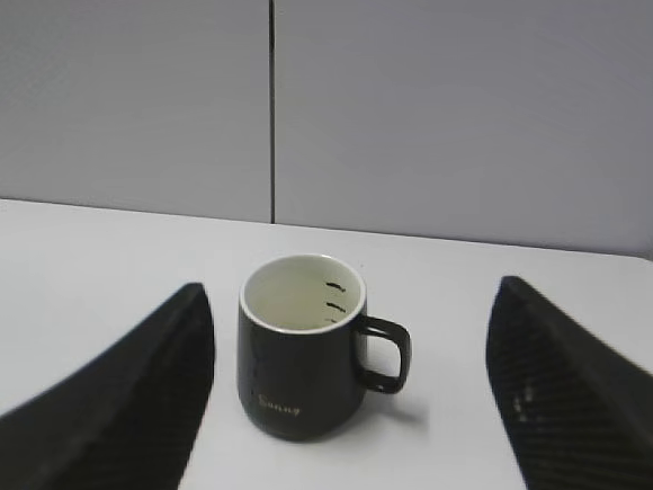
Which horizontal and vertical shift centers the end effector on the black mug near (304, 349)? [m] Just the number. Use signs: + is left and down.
0.027, 0.131
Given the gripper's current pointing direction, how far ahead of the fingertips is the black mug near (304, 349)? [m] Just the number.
0.158
